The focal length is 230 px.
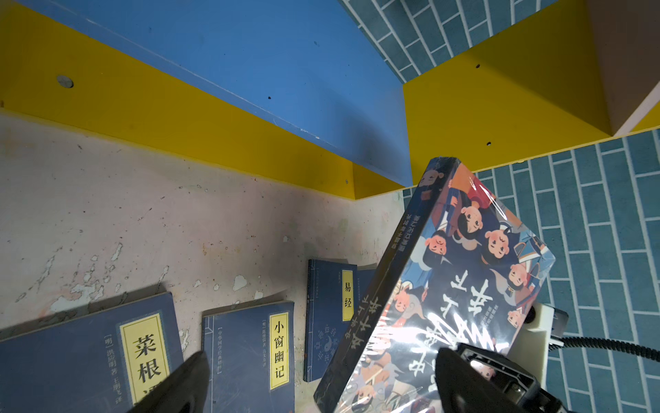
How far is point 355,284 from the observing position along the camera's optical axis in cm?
48.5

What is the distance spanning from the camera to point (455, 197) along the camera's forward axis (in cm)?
20.8

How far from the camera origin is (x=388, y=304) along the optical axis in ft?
0.62

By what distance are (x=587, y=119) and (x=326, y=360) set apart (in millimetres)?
495

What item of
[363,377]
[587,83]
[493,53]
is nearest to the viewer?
[363,377]

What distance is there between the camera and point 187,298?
0.871 ft

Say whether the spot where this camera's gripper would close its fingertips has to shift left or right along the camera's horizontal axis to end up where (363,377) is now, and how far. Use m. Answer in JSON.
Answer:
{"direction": "right", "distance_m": 0.035}

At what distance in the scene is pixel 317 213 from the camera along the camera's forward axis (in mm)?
451

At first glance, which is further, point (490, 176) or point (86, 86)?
point (490, 176)

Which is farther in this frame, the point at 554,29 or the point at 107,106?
the point at 554,29

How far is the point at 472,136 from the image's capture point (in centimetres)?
38.5

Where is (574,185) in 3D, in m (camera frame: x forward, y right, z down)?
(0.574, 0.629, -0.095)

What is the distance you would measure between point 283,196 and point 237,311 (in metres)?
0.18

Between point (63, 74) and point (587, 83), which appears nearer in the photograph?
point (63, 74)

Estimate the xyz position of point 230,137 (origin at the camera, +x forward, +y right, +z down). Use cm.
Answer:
(31.7, -12.4, -11.2)

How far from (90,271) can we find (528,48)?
0.60 metres

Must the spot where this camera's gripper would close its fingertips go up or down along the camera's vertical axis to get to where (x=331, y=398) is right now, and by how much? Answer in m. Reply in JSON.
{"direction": "down", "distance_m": 0.080}

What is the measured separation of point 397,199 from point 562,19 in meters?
0.48

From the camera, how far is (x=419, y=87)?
448 millimetres

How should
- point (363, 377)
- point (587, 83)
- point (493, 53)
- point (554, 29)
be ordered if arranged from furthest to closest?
point (493, 53) > point (554, 29) > point (587, 83) > point (363, 377)

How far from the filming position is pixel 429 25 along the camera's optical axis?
0.51 m

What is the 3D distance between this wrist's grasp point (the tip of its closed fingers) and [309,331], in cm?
31.6

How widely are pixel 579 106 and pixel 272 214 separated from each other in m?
0.44

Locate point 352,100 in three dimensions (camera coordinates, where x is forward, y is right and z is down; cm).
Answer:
(31.1, 4.2, -15.7)

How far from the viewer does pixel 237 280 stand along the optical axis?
1.022 ft

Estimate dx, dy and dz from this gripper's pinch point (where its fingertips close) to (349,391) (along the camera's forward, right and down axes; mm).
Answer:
(92, 24, 73)

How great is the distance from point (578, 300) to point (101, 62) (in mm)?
960
